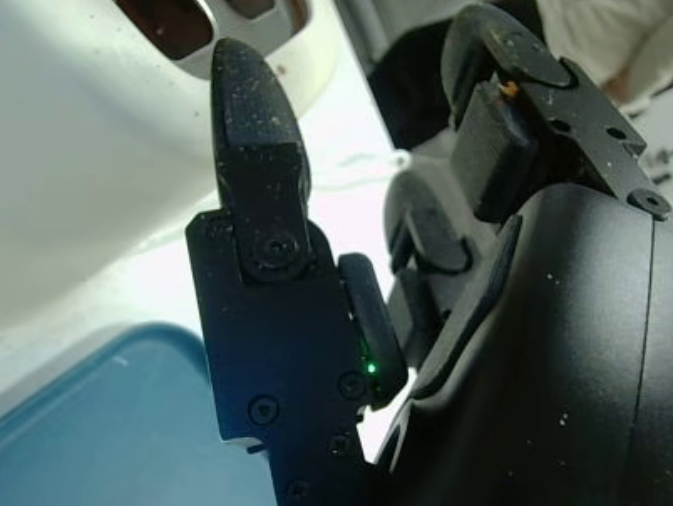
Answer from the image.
- How far does the surface at (x=72, y=267) lie from the point of view of this shot? Measure in millimeters. Tell me briefly.
- It's about 178 millimetres away.
- Range to the surface at (x=200, y=32)? Measure in millimeters. Tell me briefly.
- 147 millimetres or so.
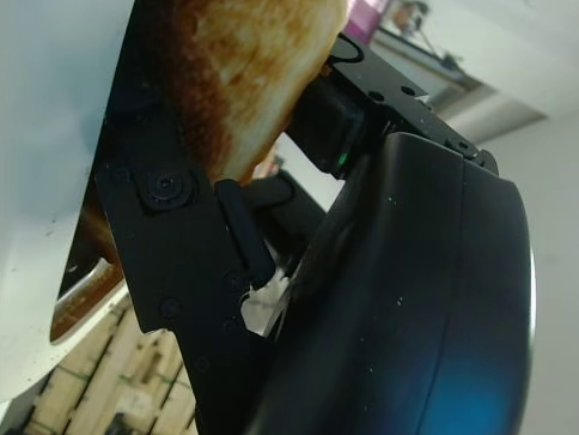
- How far does the surface at (x=243, y=90) lie from the point of view of this shot? Measure in millimeters. Tell me briefly.
- It's about 98 millimetres away.
- Range to the surface at (x=236, y=88)? Measure in millimeters. Tell me briefly.
- 98 millimetres or so.
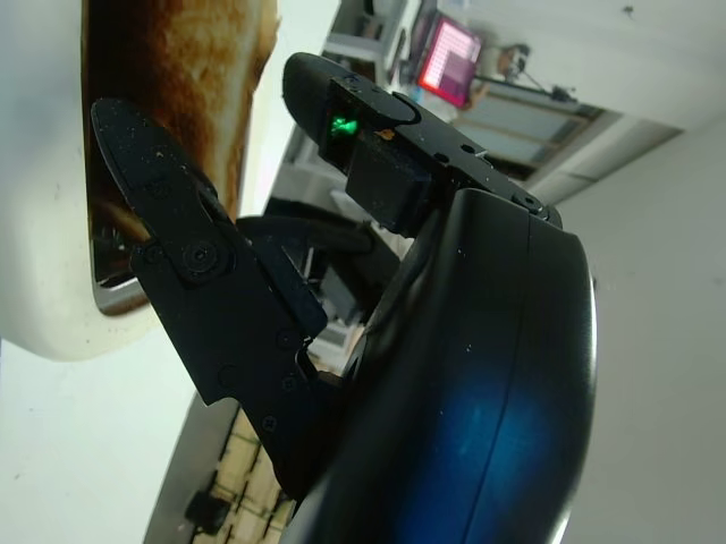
- How far does the surface at (x=692, y=222) lie from the point of view of this shot? Measure in millimeters. Tell me briefly.
- It's about 2289 millimetres away.
- Range to the surface at (x=651, y=222)? Measure in millimeters. Tell me briefly.
- 2647 millimetres or so.
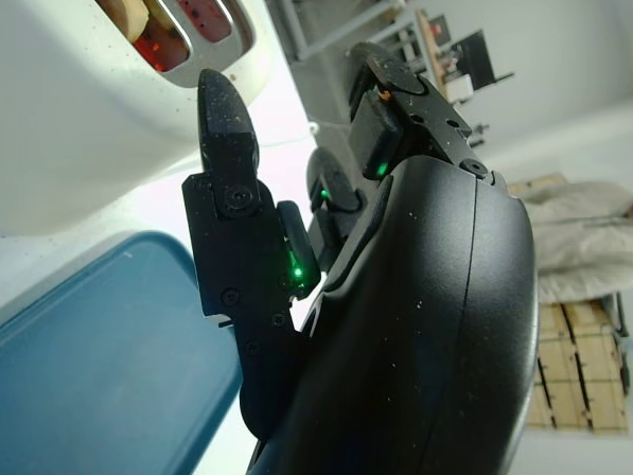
- How far does the surface at (x=514, y=82) lie from the point of view of this shot? Measure in millimeters. Tell me briefly.
- It's about 3048 millimetres away.
- Range to the surface at (x=620, y=340)? Measure in millimeters. Tell me briefly.
- 2808 millimetres or so.
